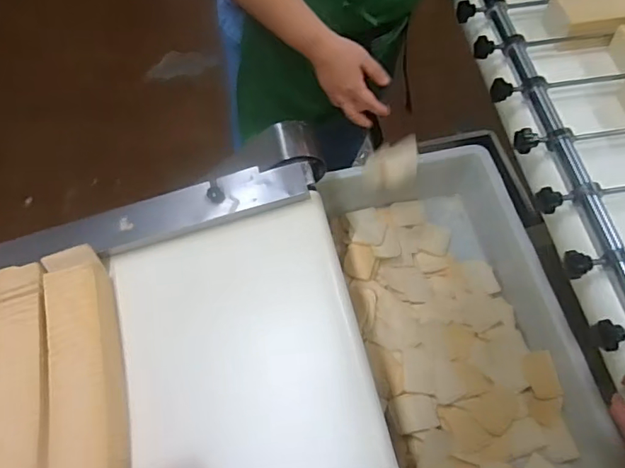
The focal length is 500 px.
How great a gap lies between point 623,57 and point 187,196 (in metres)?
0.726

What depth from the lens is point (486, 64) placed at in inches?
34.82

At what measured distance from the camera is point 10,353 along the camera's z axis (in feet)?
2.164

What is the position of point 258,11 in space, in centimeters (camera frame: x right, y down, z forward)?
(-8.1, -32.6, 74.0)

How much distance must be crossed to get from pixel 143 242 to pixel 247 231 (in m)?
0.162

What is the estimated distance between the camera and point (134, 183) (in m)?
1.971

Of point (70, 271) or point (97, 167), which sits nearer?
point (70, 271)

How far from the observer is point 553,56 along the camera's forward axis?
87.0cm

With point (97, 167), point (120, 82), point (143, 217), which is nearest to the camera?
point (143, 217)

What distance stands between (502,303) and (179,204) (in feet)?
2.061

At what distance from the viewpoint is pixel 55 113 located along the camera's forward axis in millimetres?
2172

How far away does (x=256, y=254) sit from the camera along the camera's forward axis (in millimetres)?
762

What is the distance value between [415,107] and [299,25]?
628 millimetres

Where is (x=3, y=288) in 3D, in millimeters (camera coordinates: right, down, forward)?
(-451, 79, 708)

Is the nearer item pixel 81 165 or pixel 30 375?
pixel 30 375

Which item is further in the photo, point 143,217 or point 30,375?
point 143,217

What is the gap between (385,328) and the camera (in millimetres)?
887

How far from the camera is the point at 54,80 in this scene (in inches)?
88.02

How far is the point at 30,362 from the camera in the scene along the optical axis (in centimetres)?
64.8

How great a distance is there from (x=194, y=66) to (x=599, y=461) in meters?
2.193

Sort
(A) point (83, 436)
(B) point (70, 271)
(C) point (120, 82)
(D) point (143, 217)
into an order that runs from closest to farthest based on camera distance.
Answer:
(A) point (83, 436)
(B) point (70, 271)
(D) point (143, 217)
(C) point (120, 82)

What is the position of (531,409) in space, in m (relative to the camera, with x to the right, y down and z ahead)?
(0.372, 0.301, 0.874)

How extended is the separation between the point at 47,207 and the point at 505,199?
1.761m
